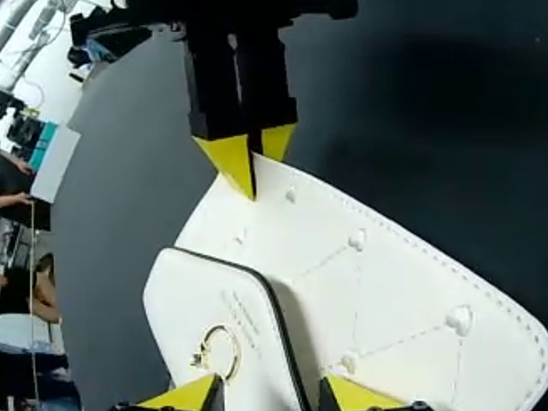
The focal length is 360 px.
Looking through the camera, point (118, 71) is about 1.23 meters away.
Point (56, 135) has a depth from the camera of 1.37 meters.
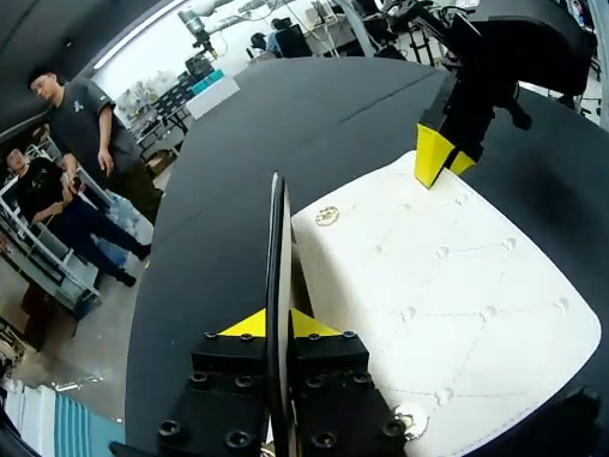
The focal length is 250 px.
Looking through the camera, point (119, 49) is about 3.35 meters away.
Point (237, 271) has a depth from the camera of 0.28 meters.
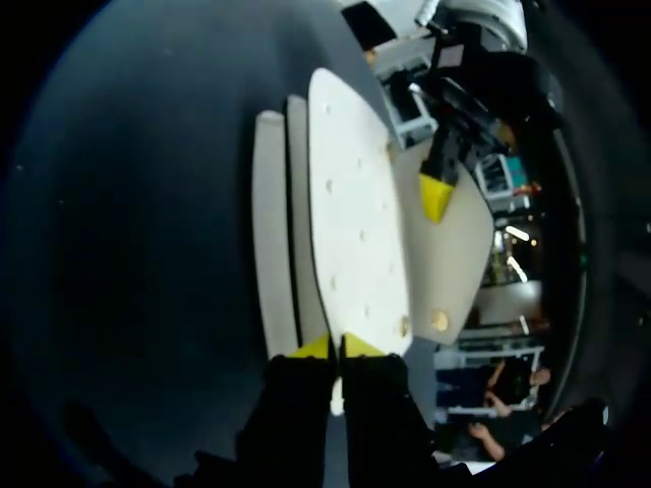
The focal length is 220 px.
Looking through the camera, point (219, 88) is about 0.11 meters away.
Point (340, 322) has a depth from the camera of 0.11 meters.
